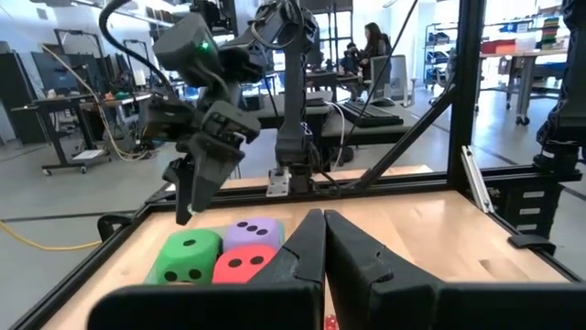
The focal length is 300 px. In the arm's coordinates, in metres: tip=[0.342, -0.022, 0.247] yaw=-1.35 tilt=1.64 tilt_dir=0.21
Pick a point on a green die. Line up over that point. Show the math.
Green die: pixel (188, 257)
Spot straight below the gripper: below the picture
Gap right in the picture ~ -0.167 m
Gap up in the picture ~ 0.243 m
Picture right, in the arm's axes = (cos(yaw), sin(yaw)) = (cos(-1.35), sin(-1.35)) = (0.219, -0.976)
Picture up, in the arm's axes = (-sin(yaw), cos(yaw)) = (0.976, 0.219)
Move = gap right * picture right + gap up * picture up = -0.167 * (0.219, -0.976) + 0.243 * (0.976, 0.219) = (0.201, 0.216) m
Target = tip + move = (0.342, -0.022) + (0.201, 0.216) = (0.543, 0.194) m
Distance to move = sqrt(0.201**2 + 0.216**2) = 0.295 m
Already lined up (within 0.02 m)? 0.295 >= 0.02, so no
